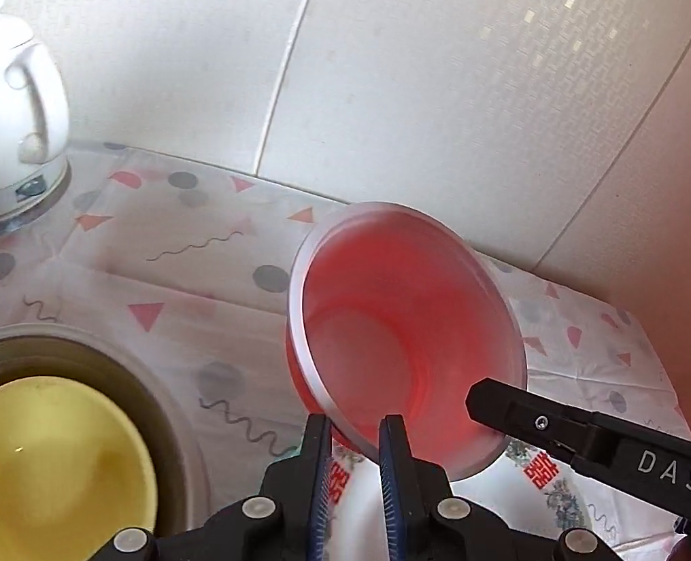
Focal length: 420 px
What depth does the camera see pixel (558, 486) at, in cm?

Seen from the camera, pixel (558, 486) lies at a depth of 22.6 centimetres.

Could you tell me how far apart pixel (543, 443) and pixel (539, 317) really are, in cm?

The segment joining pixel (543, 443) and pixel (539, 317) has a length of 33.2 centimetres.

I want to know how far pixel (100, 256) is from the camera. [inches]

The distance between the lens and pixel (100, 256) is 11.3 inches.

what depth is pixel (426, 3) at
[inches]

The estimated depth of pixel (426, 3) from the camera is 12.4 inches.

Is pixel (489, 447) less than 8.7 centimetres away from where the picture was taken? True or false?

False

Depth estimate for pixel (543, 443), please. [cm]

Pixel (543, 443) has a depth from the camera of 12.9 centimetres.

